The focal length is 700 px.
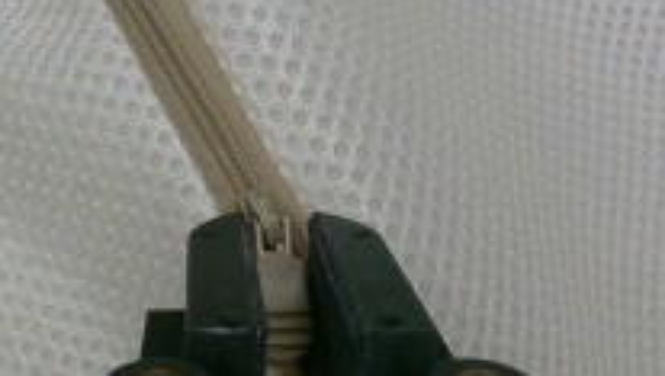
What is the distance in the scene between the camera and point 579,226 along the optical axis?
6.35 inches

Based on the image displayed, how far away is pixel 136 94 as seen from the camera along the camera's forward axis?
0.11 m

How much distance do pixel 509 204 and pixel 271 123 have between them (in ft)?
0.19

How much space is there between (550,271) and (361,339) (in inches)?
2.98

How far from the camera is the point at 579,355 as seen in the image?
0.435ft

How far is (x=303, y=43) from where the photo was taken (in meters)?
0.11

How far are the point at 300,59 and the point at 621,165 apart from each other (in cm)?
9.4

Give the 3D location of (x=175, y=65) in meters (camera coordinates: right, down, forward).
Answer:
(-0.025, -0.019, 0.109)

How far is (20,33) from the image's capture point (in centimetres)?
12.8

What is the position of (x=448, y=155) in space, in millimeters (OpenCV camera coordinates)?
(20, -6, 131)

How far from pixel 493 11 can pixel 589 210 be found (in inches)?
2.12

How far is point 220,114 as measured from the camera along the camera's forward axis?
105 millimetres

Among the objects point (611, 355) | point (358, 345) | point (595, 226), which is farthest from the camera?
point (595, 226)

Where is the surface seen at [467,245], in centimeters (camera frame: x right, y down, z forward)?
(2.2, 1.0, 12.1)

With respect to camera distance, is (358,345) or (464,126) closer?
(358,345)

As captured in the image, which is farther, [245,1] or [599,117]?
[599,117]

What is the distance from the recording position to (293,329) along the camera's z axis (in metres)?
0.09

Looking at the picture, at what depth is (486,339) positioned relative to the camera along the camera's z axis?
11.5 cm

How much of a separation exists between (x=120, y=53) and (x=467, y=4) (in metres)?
0.10

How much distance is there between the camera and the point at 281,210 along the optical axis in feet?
0.33

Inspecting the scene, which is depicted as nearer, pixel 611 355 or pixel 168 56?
pixel 168 56

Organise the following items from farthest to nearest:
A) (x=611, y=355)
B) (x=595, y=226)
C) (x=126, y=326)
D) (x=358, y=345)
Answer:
(x=595, y=226) → (x=611, y=355) → (x=126, y=326) → (x=358, y=345)
